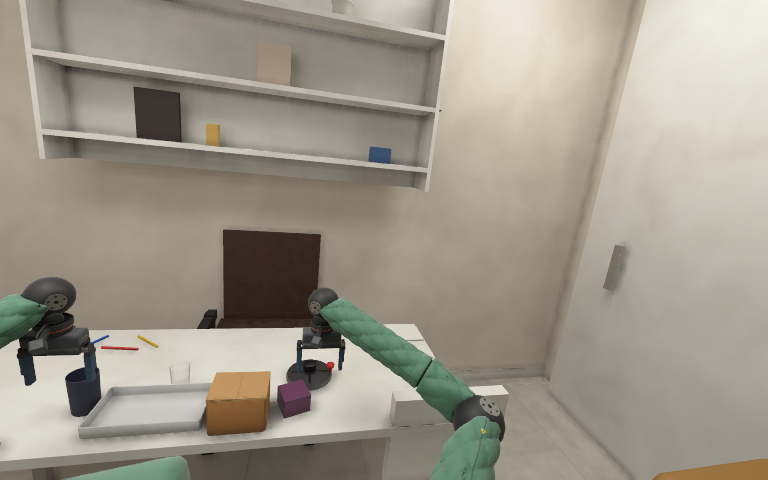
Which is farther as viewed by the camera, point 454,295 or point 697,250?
point 454,295

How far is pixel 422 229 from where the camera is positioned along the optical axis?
7.424ft

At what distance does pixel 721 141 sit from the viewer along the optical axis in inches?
62.62

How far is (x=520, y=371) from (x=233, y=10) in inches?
117.99

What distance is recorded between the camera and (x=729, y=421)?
1511mm

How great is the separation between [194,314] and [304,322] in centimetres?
65.9

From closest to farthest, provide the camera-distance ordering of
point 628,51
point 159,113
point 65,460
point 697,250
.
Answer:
point 65,460
point 159,113
point 697,250
point 628,51

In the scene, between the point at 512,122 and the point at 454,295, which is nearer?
the point at 512,122

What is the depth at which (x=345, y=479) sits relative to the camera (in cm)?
174.0

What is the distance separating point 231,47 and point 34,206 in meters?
1.317

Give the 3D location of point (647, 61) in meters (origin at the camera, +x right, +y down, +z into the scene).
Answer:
(1.509, -1.022, 1.958)

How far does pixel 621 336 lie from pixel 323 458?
1851 millimetres

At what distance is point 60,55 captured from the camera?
1.352m

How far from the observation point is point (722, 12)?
161.1 cm

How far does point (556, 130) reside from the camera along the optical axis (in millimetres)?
2288

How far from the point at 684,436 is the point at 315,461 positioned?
1.861m

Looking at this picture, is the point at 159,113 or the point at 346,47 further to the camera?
the point at 346,47

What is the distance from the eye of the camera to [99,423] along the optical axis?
1028 millimetres

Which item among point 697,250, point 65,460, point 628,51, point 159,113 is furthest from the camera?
point 628,51

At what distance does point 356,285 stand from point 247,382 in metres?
1.209

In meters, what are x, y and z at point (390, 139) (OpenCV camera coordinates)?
(0.036, -0.559, 1.902)

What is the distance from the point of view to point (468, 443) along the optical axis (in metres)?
0.668

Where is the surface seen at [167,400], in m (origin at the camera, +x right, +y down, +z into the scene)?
(-0.725, 0.537, 1.144)
